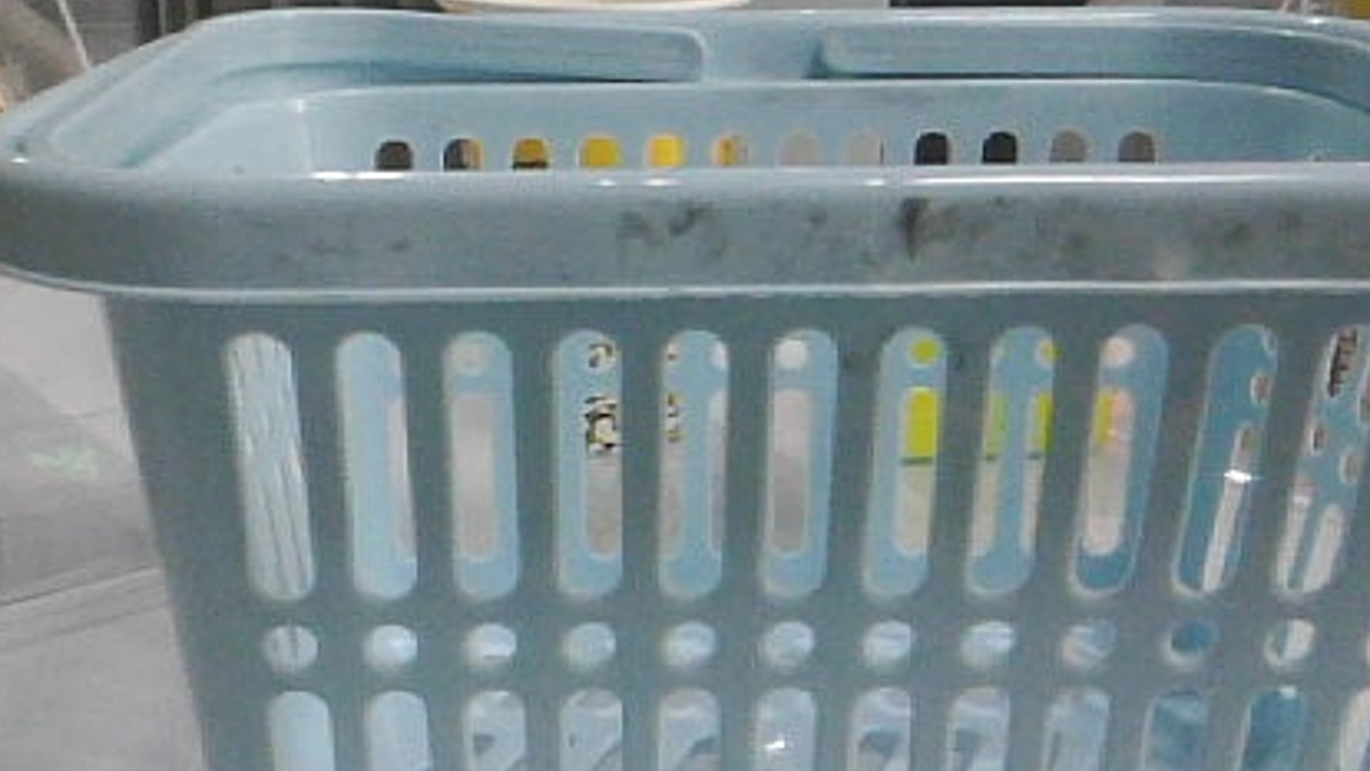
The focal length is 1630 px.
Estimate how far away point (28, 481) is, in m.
0.631
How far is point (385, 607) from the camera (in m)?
0.306
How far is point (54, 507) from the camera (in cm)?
59.6
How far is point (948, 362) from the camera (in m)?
0.283
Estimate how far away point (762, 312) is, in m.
0.280
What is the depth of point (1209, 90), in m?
0.452
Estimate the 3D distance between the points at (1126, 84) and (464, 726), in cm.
27.7
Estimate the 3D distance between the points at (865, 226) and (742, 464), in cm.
5.5
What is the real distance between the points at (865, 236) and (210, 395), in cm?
11.8
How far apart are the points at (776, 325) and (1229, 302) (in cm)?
7.8
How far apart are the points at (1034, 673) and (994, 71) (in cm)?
21.6
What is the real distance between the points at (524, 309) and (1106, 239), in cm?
9.7
